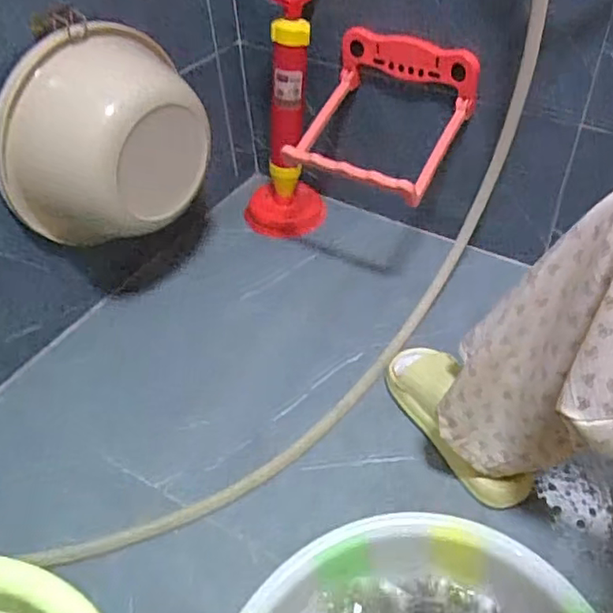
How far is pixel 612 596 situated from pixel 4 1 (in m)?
0.96

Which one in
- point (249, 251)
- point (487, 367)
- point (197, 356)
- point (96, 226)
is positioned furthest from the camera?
point (249, 251)

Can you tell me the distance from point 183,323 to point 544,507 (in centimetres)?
57.9

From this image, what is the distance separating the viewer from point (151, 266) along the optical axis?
102.3 centimetres

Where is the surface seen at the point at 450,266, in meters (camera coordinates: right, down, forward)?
(0.237, -0.068, 0.919)

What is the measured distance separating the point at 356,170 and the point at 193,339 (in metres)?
0.36

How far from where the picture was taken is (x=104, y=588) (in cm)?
67.9

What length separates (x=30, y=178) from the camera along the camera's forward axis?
73.8 centimetres

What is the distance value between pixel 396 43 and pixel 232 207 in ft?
1.47

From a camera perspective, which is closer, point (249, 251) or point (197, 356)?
point (197, 356)

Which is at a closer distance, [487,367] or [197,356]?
[487,367]

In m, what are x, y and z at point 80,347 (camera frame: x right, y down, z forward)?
(-0.323, 0.053, 0.925)

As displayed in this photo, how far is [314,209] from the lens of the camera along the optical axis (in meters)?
1.10

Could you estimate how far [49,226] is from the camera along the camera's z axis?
0.82m

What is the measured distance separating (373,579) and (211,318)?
18.73 inches

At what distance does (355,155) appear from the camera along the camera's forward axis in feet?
3.29

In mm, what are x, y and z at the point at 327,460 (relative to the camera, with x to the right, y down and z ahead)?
(33, 190, 764)

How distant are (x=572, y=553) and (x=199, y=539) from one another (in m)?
0.43

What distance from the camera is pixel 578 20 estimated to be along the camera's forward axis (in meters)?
0.71

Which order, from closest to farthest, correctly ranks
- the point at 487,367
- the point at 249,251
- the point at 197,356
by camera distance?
the point at 487,367 → the point at 197,356 → the point at 249,251

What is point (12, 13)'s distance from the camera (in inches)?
28.18

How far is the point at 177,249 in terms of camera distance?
1.05 m
